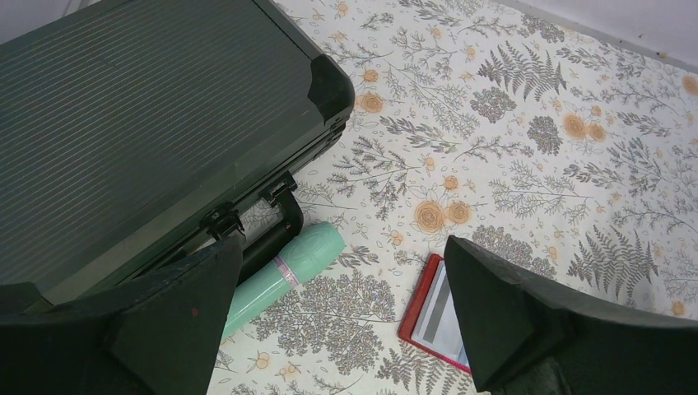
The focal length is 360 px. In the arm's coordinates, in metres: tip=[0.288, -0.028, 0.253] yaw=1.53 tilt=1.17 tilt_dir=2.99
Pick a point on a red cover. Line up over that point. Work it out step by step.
Red cover: pixel (411, 318)
Spot straight below the gripper: (296, 278)
Error right in the picture: about 0.131 m
Error up in the picture: about -0.040 m
Picture right, in the arm's axes = (cos(yaw), sin(yaw)) = (cos(1.53), sin(1.53)) = (0.041, 0.999)
Picture up, in the arm's axes = (-sin(yaw), cos(yaw)) = (-0.999, 0.041)
Move = error right * picture right + error up * picture up = 0.131 * (0.041, 0.999) + (-0.040) * (-0.999, 0.041) = (0.045, 0.129) m
Target = tip + move = (0.288, -0.028) + (0.045, 0.129) = (0.333, 0.101) m
Length of the move = sqrt(0.045^2 + 0.129^2) = 0.137 m
Lined up to begin with (within 0.02 m)? 0.137 >= 0.02, so no
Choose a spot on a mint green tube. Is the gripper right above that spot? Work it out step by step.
Mint green tube: pixel (314, 248)
Spot straight below the gripper: (296, 278)
Error right in the picture: about 0.016 m
Error up in the picture: about 0.029 m
Picture right, in the arm's axes = (cos(yaw), sin(yaw)) = (cos(1.53), sin(1.53)) = (0.041, 0.999)
Picture up, in the arm's axes = (-sin(yaw), cos(yaw)) = (-0.999, 0.041)
Move = error right * picture right + error up * picture up = 0.016 * (0.041, 0.999) + 0.029 * (-0.999, 0.041) = (-0.028, 0.017) m
Target = tip + move = (0.288, -0.028) + (-0.028, 0.017) = (0.260, -0.011) m
Length of the move = sqrt((-0.028)^2 + 0.017^2) = 0.033 m
Lined up (within 0.02 m)? 0.033 >= 0.02, so no
